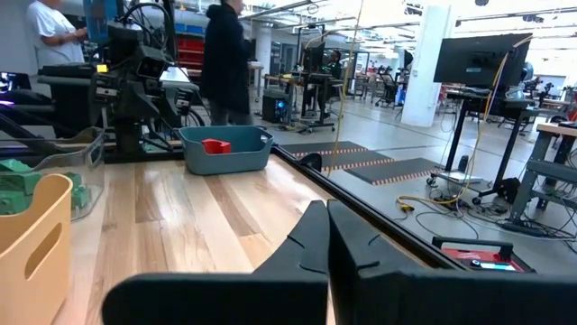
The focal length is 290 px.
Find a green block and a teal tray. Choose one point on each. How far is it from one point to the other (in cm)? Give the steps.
Green block: pixel (13, 199), depth ≈ 41.8 cm
Teal tray: pixel (249, 139), depth ≈ 79.9 cm
Offset across the image ≈ 31.0 cm
Depth offset = 79.9 - 41.8 = 38.1 cm
Straight-line distance = √(offset across the image² + depth offset²) = √(31.0² + 38.1²) = 49.1 cm
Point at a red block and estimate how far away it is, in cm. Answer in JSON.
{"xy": [217, 147], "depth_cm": 67.3}
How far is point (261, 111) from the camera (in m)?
5.934
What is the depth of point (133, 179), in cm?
58.7
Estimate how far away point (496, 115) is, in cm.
280.2
